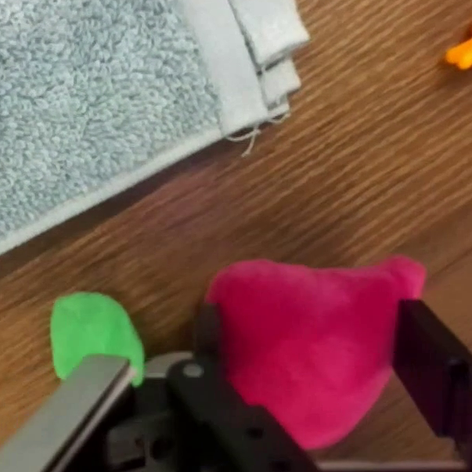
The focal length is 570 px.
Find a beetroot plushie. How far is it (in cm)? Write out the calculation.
Location: (306, 358)
Edge pixels: (315, 268), (320, 448)
Size in the image = √((320 − 315)² + (448 − 268)²) = 180 px
Real size ≈ 5.0 cm
Depth = focal length × real size ÷ size in the image = 570 × 5.0 ÷ 180 = 15.8 cm
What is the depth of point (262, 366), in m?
0.15
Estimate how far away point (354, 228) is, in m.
0.19
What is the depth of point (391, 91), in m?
0.19
